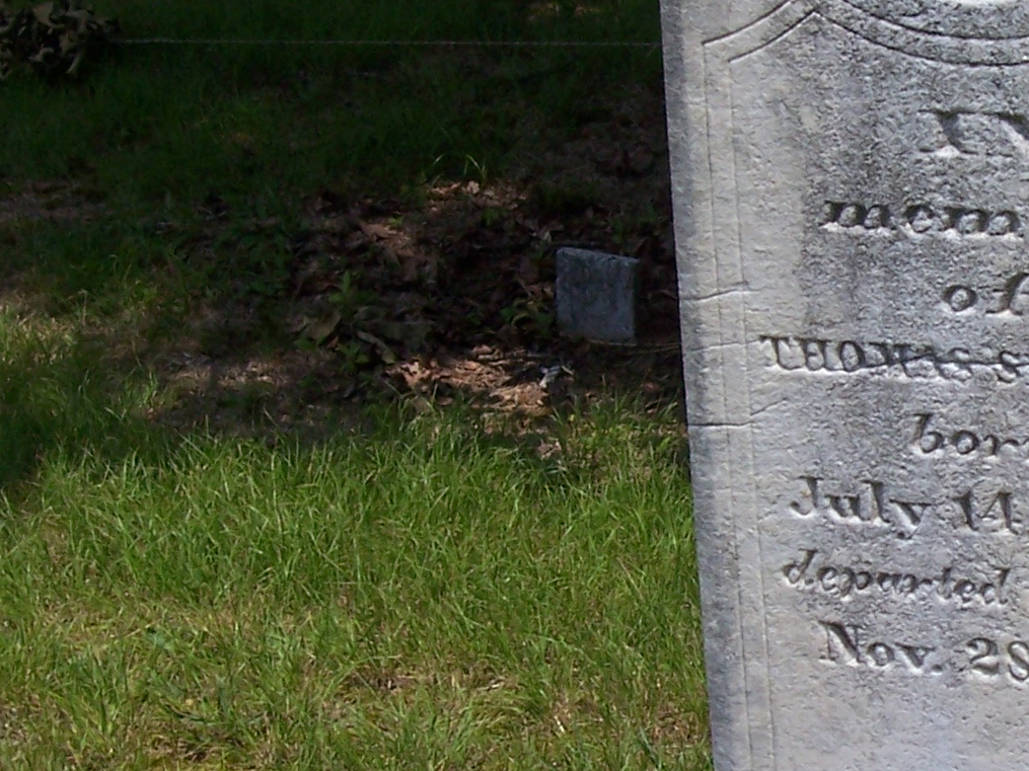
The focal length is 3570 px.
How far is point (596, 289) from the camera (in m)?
6.15
